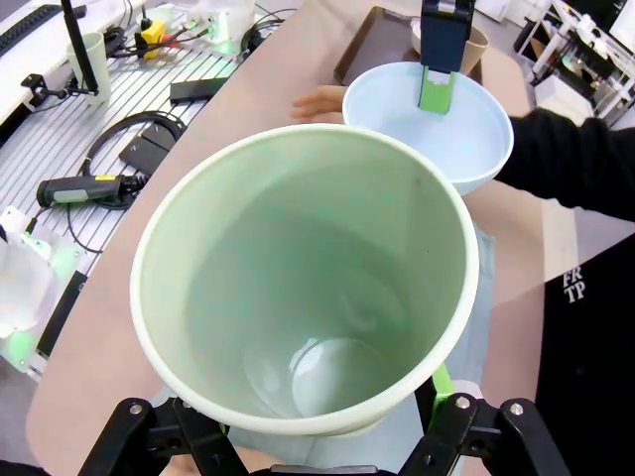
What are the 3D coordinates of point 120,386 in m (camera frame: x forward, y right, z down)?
(0.323, -0.216, 0.151)

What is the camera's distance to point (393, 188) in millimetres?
112

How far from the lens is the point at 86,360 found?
0.326 metres

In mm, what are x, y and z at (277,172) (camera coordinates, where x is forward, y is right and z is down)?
(116, -15, -24)

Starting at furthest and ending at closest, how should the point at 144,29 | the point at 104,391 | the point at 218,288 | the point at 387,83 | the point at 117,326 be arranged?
the point at 144,29 > the point at 117,326 > the point at 104,391 > the point at 387,83 > the point at 218,288

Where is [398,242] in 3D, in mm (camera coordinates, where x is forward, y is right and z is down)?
(125, 27, -1)

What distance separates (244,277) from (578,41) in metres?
3.113

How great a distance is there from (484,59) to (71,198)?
98.0 centimetres

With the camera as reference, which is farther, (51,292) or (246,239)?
(51,292)

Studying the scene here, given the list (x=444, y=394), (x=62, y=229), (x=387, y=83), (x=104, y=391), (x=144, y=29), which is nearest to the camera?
(x=444, y=394)

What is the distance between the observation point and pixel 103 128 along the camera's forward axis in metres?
0.639

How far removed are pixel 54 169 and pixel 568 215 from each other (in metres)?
2.442

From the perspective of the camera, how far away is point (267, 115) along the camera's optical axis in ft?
1.744

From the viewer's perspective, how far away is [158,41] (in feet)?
2.399

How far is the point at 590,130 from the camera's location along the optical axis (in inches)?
12.87

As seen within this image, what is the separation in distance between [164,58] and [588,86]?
2.892m

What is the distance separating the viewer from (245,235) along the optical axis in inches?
4.99

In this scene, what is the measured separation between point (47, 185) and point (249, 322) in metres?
0.602

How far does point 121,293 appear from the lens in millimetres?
370

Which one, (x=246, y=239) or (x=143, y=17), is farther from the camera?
(x=143, y=17)

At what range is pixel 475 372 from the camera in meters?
0.403

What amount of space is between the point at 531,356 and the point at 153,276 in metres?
0.499

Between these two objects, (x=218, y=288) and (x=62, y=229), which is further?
(x=62, y=229)
